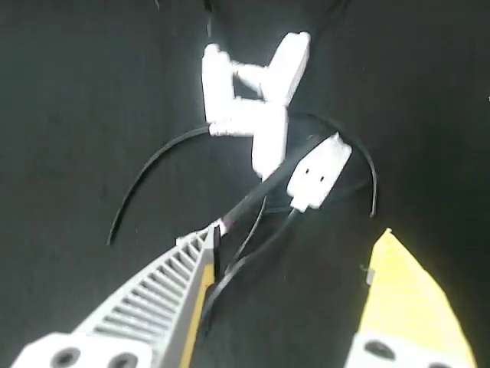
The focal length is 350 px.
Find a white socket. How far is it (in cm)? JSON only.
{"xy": [318, 172], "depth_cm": 25.2}
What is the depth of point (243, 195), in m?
0.274
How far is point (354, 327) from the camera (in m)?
0.255
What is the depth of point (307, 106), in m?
0.279
